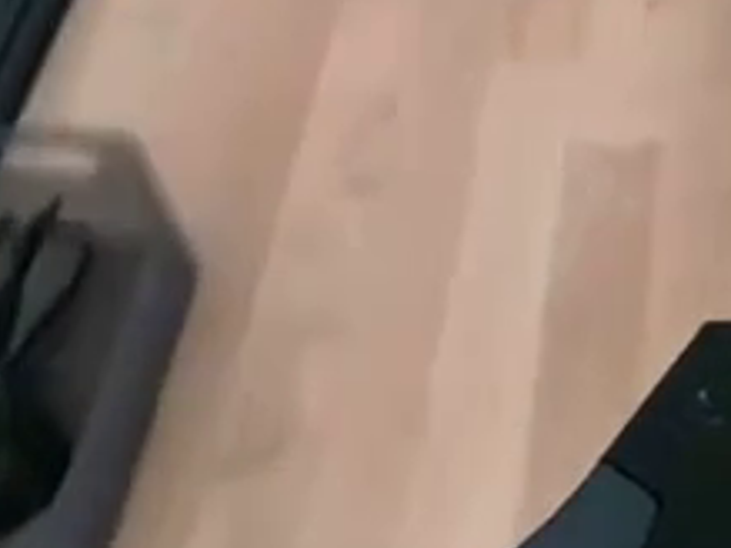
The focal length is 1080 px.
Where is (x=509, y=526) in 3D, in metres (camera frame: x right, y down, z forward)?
(0.062, 0.108, 0.472)

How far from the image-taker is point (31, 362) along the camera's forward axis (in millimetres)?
558

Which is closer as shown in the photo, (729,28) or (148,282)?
(148,282)

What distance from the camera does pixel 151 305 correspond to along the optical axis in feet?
1.718

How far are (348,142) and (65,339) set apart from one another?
163 mm

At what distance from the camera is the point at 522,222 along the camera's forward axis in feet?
1.760

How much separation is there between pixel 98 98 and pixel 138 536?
9.66 inches

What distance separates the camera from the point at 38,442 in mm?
517

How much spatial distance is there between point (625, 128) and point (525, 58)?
0.072m

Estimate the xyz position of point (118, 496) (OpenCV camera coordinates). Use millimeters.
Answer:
(-100, 93, 507)

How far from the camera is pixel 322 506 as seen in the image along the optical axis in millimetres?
498

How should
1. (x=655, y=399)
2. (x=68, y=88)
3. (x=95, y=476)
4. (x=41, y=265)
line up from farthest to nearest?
(x=68, y=88) > (x=41, y=265) > (x=95, y=476) > (x=655, y=399)

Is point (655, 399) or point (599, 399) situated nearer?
point (655, 399)

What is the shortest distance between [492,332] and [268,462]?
11.4cm

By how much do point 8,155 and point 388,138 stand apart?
0.174m

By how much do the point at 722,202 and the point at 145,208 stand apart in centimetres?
26.9

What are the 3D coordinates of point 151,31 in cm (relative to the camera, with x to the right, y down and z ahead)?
(-11.6, -13.7, 65.0)

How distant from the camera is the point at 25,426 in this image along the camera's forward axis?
51.3 centimetres

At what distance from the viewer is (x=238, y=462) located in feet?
1.698

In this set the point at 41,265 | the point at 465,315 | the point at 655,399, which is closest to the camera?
the point at 655,399

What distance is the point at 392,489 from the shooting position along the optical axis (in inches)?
19.41

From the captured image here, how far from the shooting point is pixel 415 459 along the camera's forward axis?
49.6cm
